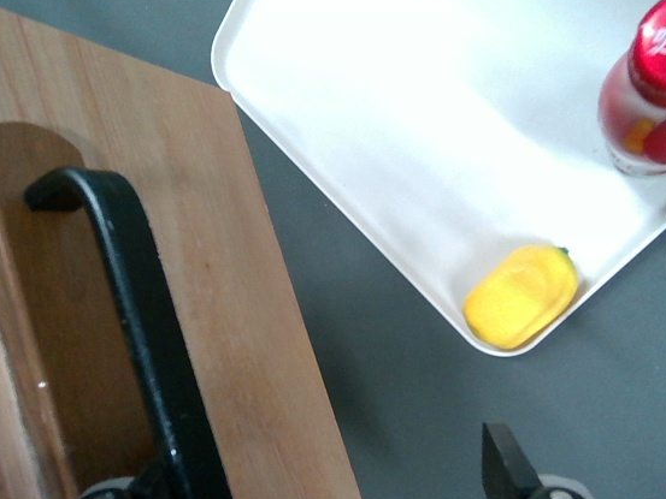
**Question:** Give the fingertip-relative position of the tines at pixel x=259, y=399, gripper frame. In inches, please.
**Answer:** Tines not found

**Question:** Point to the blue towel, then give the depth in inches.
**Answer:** Blue towel not found

**Question:** Where in the image can you see a handle?
**Answer:** x=136, y=308

